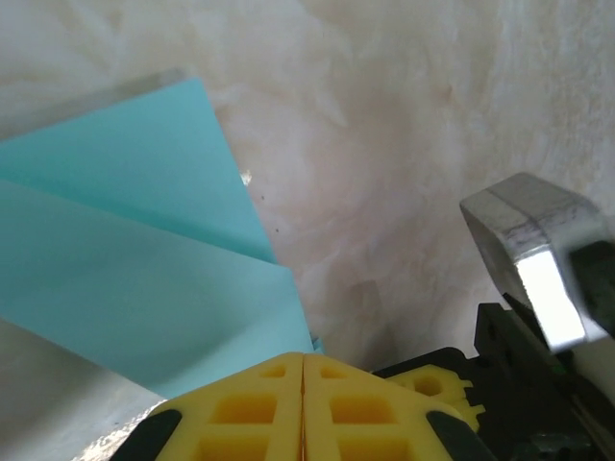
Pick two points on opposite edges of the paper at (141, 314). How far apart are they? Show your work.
Real size ~ 3.8 cm
Endpoints: (123, 373), (167, 232)
Apparent size = sqrt((167 - 123)**2 + (373 - 232)**2) = 148 px
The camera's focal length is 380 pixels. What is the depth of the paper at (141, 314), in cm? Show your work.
Distance = focal length * real size / apparent size = 380 * 3.8 / 148 = 9.8 cm
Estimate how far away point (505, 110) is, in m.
0.241
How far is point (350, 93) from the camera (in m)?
0.149
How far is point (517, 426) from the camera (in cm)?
10.1
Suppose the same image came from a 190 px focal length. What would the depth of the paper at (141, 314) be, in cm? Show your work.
Distance = focal length * real size / apparent size = 190 * 3.8 / 148 = 4.9 cm
